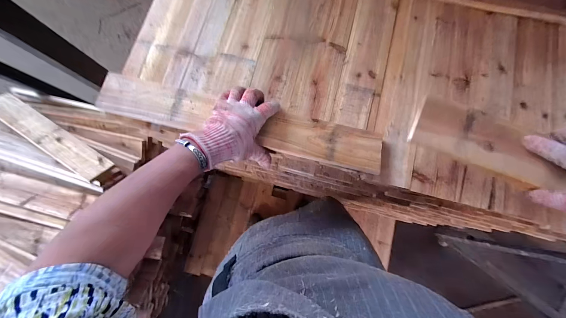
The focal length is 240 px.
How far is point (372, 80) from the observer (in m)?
0.464

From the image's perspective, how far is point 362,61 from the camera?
0.471 meters

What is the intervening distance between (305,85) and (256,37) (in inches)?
5.53

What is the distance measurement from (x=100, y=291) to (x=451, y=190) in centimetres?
50.6

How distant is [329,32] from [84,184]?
797 mm

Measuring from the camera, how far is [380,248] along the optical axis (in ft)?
4.007

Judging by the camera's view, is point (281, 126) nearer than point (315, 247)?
No

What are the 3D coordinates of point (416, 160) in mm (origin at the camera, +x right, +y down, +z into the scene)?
(243, 3, 436)

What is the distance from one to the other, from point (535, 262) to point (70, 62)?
250.9 centimetres

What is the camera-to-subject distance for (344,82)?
18.26 inches

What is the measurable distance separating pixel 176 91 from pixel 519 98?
64.9cm

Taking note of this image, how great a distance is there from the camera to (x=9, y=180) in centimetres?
75.4

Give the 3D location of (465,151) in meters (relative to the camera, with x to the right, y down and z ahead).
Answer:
(0.276, -0.011, 0.364)

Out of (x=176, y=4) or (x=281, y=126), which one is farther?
(x=176, y=4)

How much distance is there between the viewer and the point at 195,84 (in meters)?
0.457

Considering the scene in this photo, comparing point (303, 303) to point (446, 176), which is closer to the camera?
point (303, 303)

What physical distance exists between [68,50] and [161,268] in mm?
852

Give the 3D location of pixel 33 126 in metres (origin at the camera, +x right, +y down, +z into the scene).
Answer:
(-0.780, -0.101, 0.753)

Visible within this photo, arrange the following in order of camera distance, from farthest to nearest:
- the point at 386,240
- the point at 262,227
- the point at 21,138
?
the point at 386,240 → the point at 21,138 → the point at 262,227

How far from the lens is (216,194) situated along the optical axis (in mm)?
1262

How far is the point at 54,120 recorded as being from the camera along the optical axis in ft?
2.595

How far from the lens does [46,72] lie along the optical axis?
88.1cm

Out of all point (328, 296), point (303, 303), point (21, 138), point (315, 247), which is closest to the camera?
point (303, 303)
